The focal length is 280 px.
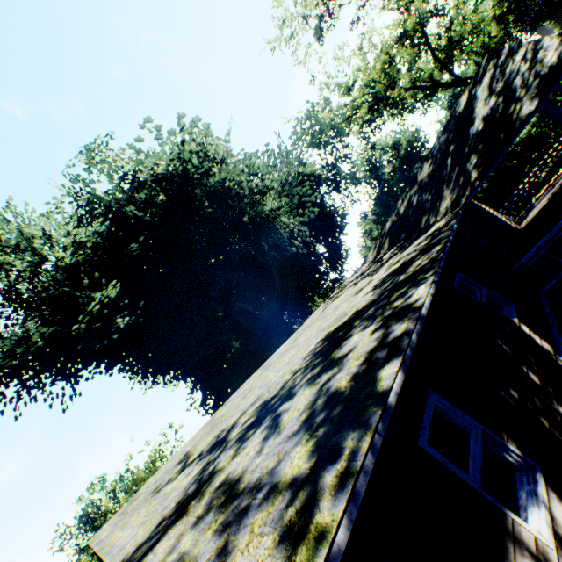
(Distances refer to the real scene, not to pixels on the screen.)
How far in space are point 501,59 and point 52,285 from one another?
20.6m

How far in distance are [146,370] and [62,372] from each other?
35.7ft

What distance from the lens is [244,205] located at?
17.2 meters

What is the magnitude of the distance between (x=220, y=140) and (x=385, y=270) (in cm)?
1963

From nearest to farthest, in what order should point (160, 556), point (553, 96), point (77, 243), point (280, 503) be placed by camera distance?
1. point (280, 503)
2. point (160, 556)
3. point (77, 243)
4. point (553, 96)

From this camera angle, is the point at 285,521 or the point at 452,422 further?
the point at 452,422

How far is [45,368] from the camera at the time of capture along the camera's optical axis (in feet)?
37.9

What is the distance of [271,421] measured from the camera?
12.5ft

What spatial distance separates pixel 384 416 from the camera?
2.24 m

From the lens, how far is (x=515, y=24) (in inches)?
2290

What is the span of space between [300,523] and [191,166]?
17.0 m

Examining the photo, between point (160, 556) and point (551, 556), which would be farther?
point (551, 556)

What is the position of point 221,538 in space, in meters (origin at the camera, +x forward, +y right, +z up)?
(2.20, -0.46, -2.02)

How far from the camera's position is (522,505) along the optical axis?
16.0 ft

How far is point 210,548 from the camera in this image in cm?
220

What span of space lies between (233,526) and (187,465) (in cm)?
344

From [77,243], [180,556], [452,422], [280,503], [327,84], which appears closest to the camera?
[280,503]

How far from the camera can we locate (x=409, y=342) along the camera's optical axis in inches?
118

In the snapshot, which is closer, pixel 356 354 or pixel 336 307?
pixel 356 354

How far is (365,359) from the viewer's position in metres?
3.28

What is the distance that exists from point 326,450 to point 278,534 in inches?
25.1

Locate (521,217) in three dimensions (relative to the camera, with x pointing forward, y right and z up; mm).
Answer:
(15977, 13655, 3620)

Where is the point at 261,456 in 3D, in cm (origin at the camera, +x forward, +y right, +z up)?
(305, -21, -190)
